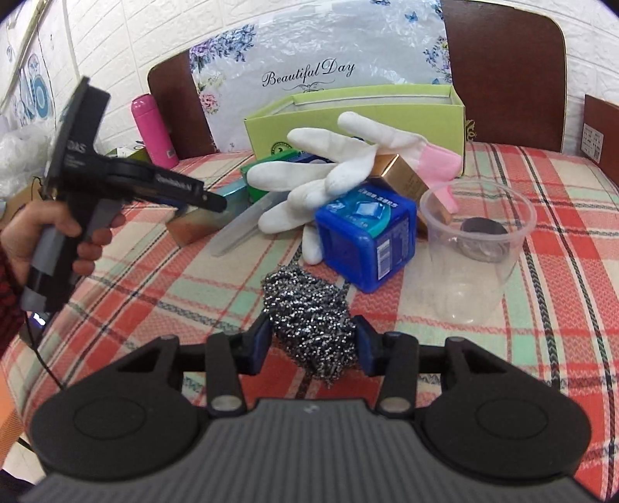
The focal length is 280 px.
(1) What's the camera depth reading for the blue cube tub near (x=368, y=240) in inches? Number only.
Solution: 6.9
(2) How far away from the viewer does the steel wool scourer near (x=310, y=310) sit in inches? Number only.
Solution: 5.0
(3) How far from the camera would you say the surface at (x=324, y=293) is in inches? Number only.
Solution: 5.3
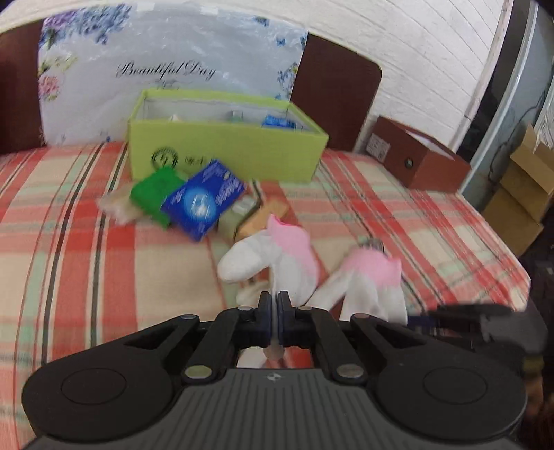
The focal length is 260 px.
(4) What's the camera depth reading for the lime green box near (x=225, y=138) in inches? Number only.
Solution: 12.2
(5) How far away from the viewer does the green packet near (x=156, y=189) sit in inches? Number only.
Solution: 10.4
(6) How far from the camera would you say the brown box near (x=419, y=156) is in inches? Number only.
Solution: 18.9
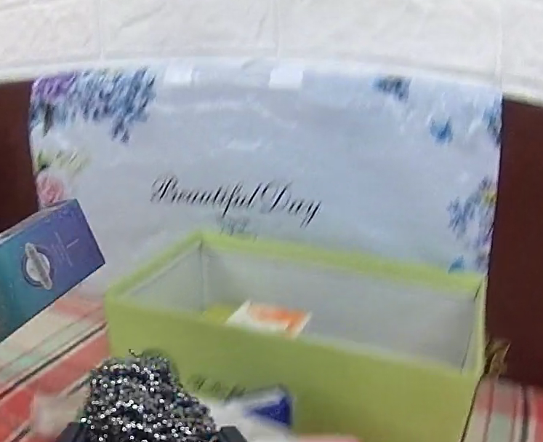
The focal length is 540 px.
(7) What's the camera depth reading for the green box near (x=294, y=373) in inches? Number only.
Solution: 13.6
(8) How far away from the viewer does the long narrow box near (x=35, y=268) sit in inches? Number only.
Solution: 9.0
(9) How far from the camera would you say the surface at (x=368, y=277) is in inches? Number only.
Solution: 18.7
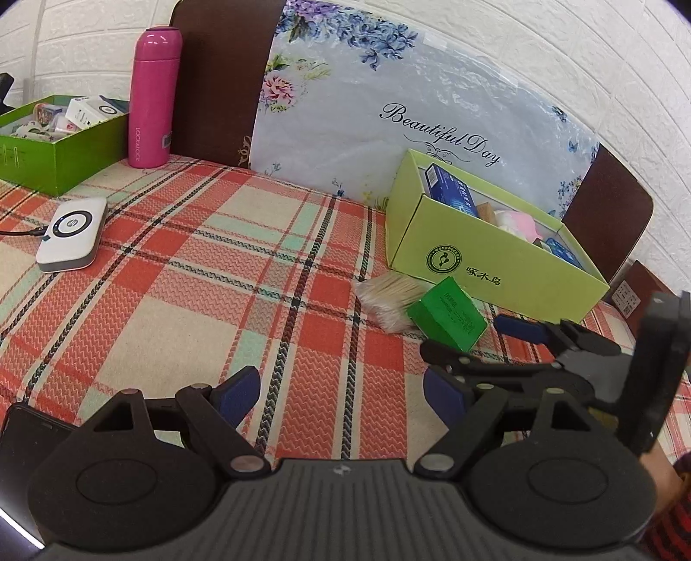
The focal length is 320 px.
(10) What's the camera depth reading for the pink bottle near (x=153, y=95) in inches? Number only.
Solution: 11.6
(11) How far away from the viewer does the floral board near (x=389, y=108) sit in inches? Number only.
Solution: 13.9
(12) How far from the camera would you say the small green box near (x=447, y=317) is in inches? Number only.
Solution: 10.1
